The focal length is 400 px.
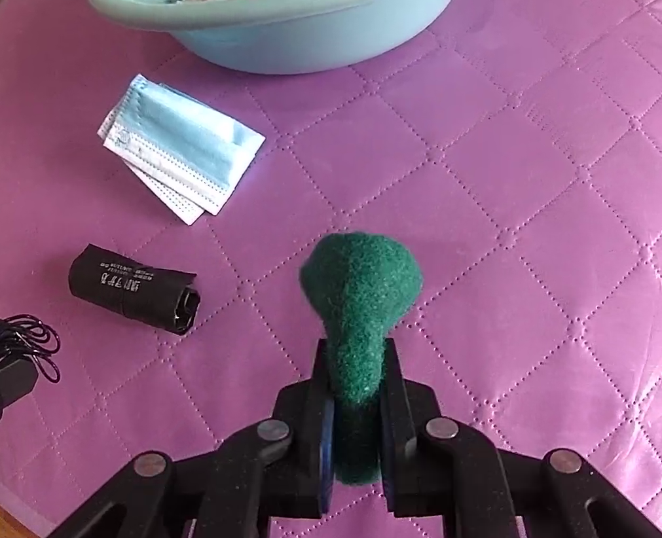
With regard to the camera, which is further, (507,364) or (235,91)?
(235,91)

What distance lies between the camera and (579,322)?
0.560 ft

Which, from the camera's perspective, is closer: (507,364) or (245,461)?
(245,461)

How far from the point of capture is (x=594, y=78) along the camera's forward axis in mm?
194

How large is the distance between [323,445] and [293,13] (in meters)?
0.139

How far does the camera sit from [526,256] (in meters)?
0.182

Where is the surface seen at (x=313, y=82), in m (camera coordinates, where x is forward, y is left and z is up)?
(0.223, 0.011, 0.111)

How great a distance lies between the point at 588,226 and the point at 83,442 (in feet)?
1.049

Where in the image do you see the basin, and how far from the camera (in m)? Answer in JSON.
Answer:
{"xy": [180, 16], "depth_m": 0.129}

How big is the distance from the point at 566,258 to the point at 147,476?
0.643 feet

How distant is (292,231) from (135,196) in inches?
4.15

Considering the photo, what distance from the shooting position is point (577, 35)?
7.94 inches

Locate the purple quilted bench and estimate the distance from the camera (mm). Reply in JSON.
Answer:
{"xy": [560, 186], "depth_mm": 186}

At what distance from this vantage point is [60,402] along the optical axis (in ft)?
0.681

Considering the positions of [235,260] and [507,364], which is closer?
[507,364]

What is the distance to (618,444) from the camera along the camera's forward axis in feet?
0.506

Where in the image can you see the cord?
[13,340]

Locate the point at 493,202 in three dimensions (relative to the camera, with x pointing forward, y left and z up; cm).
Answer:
(19.1, -8.2, 3.3)

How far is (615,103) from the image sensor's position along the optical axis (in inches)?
7.41

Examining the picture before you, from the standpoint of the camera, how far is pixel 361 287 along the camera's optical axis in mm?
99
